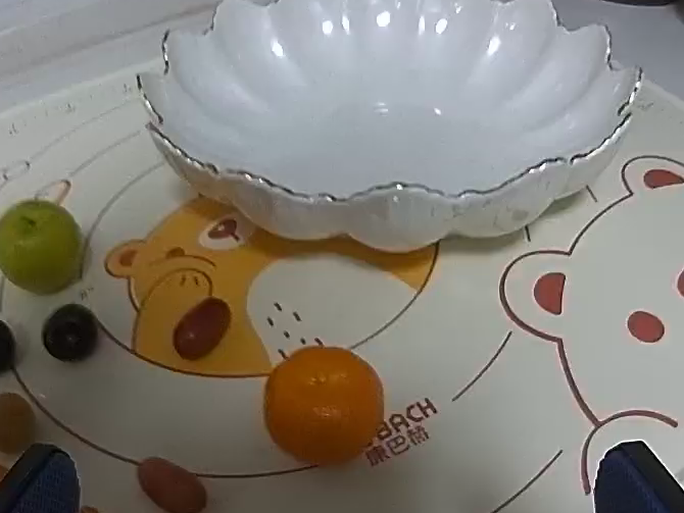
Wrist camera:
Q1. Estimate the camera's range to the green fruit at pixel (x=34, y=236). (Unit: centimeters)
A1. 28.9cm

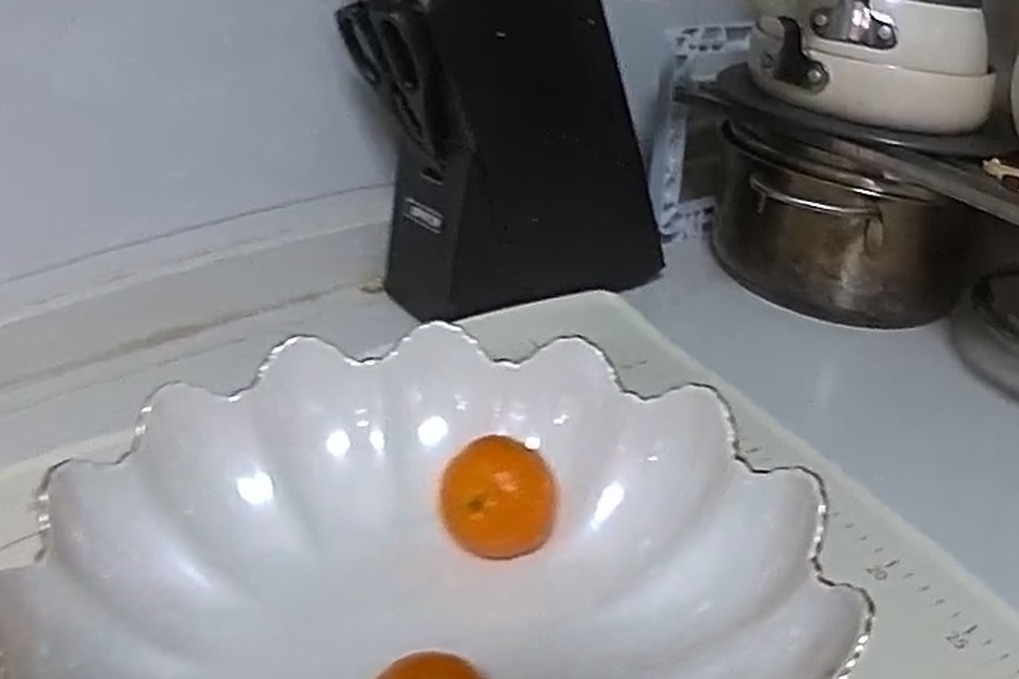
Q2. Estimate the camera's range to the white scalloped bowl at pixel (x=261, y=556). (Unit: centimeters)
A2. 34.7cm

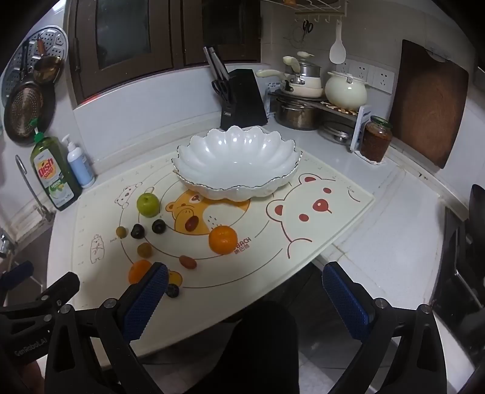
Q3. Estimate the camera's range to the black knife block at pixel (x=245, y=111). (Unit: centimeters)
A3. 59.4cm

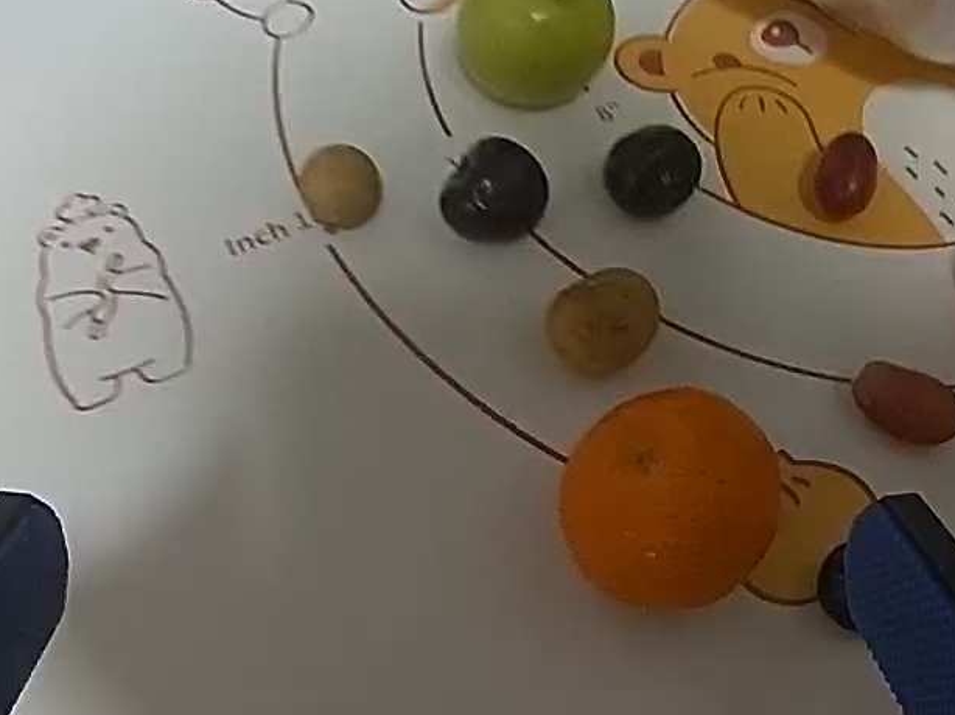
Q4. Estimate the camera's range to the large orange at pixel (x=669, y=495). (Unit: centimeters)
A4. 18.0cm

